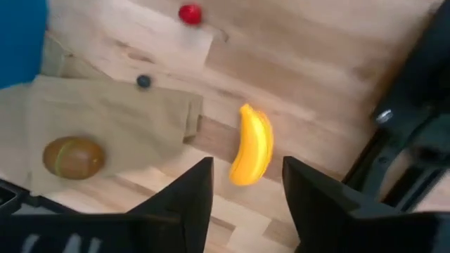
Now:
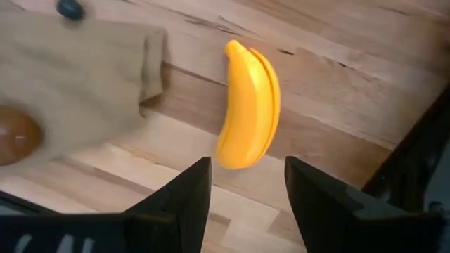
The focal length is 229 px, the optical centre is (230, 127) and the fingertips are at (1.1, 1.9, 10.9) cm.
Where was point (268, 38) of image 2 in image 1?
[266, 104]
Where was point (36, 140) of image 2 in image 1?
[101, 163]
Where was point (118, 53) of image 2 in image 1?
[171, 107]
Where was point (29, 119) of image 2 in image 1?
[99, 148]
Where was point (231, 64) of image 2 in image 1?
[244, 117]
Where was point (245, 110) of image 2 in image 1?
[252, 147]
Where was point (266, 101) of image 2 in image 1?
[264, 140]
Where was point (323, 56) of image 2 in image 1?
[299, 117]
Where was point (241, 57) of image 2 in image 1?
[250, 113]
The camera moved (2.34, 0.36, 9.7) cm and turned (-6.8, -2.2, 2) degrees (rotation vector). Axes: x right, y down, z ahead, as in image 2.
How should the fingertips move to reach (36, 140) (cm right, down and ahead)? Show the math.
Same point in image 1: (101, 163)
Lens distortion: small
With the camera's turn undone = (101, 163) rotated by (6.8, 2.2, -2) degrees = (115, 139)
Disparity in x = 115 - 36 = 79 px
Pixels from centre = 115 - 230 = -115 px
Depth = (focal length * move right - pixels from centre * move ahead) / disparity = (229 * 2.34 - (-115) * 9.7) / 79 = (535.86 - (-1115.5)) / 79 = 1651.36 / 79 = 20.9 cm
Right of the camera: about -17.9 cm
Down from the camera: about 1.2 cm
From the fingertips = (right, down, depth) - fingertips = (-17.9, 1.2, 20.9) - (1.1, 1.9, 10.9) = (-19.0, -0.7, 10.0) cm
Between the fingers? no
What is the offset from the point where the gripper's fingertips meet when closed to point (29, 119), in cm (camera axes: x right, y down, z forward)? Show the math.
Same point in image 1: (99, 148)
Lens distortion: small
With the camera's turn undone = (99, 148) rotated by (6.8, 2.2, -2) degrees = (111, 125)
Disparity in x = 111 - 29 = 82 px
Pixels from centre = 111 - 230 = -119 px
Depth = (focal length * move right - pixels from centre * move ahead) / disparity = (229 * 2.34 - (-119) * 9.7) / 82 = (535.86 - (-1154.3)) / 82 = 1690.16 / 82 = 20.6 cm
Right of the camera: about -18.3 cm
Down from the camera: about -0.8 cm
From the fingertips = (right, down, depth) - fingertips = (-18.3, -0.8, 20.6) - (1.1, 1.9, 10.9) = (-19.4, -2.7, 9.7) cm
Between the fingers? no
